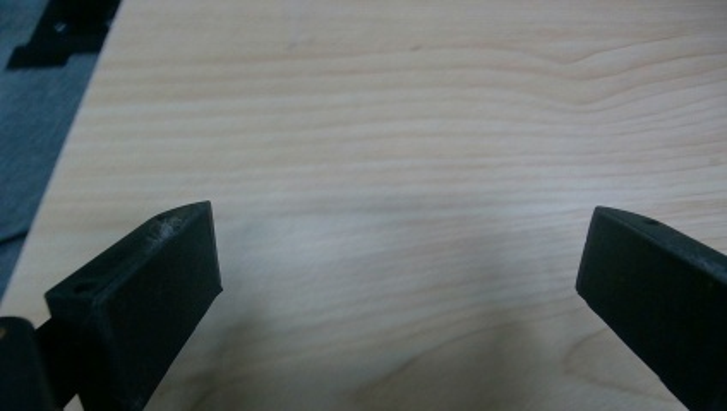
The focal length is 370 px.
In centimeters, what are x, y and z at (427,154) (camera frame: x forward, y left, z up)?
(13.6, -2.3, 1.9)

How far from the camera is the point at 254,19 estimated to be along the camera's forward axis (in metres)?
0.172

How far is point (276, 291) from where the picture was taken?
11.0cm

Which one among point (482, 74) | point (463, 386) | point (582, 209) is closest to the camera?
point (463, 386)

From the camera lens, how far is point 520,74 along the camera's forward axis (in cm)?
15.7

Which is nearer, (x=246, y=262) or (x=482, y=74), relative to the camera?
(x=246, y=262)

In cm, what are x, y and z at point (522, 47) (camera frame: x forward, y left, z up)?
(16.7, -7.1, 7.2)

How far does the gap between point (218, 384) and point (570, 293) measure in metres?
0.103

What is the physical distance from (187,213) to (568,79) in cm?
15.7

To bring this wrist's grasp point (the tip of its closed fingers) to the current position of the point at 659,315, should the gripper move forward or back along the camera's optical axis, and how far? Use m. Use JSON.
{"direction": "back", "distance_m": 0.046}

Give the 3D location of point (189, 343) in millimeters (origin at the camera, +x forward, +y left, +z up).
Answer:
(103, 48, -38)

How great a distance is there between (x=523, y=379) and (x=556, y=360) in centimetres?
1.1

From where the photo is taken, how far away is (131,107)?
0.145 m

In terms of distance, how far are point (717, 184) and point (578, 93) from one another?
5.8cm

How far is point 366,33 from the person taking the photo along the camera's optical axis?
16.8 centimetres

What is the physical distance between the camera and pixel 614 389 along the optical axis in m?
0.098

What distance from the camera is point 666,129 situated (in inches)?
5.67

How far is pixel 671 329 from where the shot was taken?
0.214 ft

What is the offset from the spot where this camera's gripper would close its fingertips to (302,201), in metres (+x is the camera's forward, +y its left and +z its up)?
(0.012, 0.030, 0.009)

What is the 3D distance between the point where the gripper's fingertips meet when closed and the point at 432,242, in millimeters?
14

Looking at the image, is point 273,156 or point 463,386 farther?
point 273,156

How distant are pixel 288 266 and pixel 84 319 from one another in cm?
6.4

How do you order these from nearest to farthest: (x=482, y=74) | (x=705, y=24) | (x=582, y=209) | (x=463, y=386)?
(x=463, y=386) → (x=582, y=209) → (x=482, y=74) → (x=705, y=24)

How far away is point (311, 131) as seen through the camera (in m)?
0.140

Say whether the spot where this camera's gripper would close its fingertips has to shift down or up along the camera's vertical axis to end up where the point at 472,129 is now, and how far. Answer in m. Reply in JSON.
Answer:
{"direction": "up", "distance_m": 0.037}

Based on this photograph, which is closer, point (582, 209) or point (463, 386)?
point (463, 386)

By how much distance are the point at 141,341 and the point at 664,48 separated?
22.5 cm
